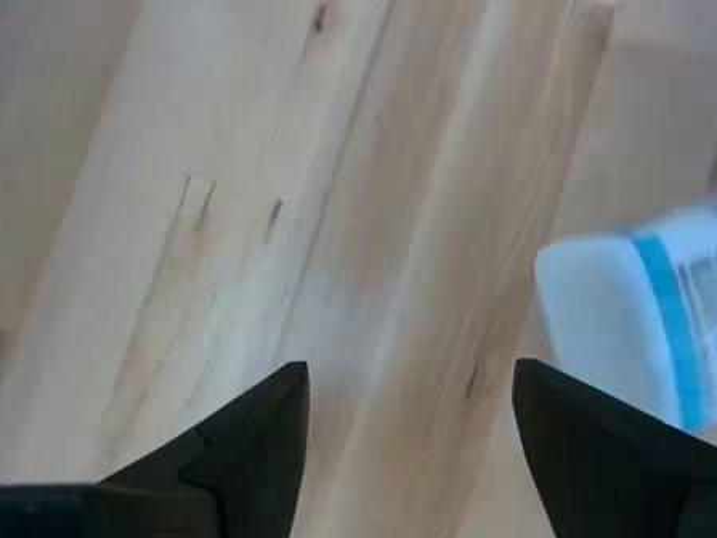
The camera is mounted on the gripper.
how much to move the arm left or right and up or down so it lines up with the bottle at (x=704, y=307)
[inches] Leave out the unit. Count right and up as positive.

2.6, 0.5

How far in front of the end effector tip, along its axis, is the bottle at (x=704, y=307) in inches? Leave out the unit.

0.4

